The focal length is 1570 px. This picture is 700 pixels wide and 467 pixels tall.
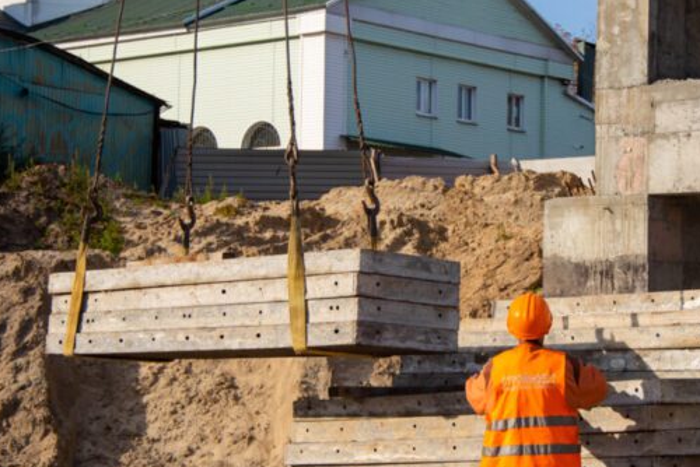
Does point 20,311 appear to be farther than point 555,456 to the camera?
Yes

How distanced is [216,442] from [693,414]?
10.5 m

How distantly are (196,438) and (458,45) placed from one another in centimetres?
2450

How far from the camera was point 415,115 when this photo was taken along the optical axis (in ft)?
133

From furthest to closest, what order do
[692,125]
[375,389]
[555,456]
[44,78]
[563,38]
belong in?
[563,38]
[44,78]
[692,125]
[375,389]
[555,456]

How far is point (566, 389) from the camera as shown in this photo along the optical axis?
8183 millimetres

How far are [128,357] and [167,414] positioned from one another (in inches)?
369

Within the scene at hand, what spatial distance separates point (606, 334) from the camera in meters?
10.4

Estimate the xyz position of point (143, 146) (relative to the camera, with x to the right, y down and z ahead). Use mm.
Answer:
(-4319, -1840, 33536)

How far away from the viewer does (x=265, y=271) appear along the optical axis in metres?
9.05

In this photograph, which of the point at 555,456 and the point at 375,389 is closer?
the point at 555,456

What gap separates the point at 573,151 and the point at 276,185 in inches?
599

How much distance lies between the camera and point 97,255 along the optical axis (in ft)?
69.8

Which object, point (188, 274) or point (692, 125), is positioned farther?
point (692, 125)

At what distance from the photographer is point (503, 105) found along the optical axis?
141 feet

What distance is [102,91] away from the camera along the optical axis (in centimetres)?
3255

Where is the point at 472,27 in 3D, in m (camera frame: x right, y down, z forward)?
(3.30, -5.56, 42.28)

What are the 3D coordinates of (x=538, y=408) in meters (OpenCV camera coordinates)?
(0.98, 0.92, 8.20)

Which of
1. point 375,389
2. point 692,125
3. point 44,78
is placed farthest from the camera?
point 44,78

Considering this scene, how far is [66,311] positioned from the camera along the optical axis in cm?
1011

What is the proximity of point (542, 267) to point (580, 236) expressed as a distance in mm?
2185

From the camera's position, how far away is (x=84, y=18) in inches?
1842

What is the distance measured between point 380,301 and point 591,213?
10.7m
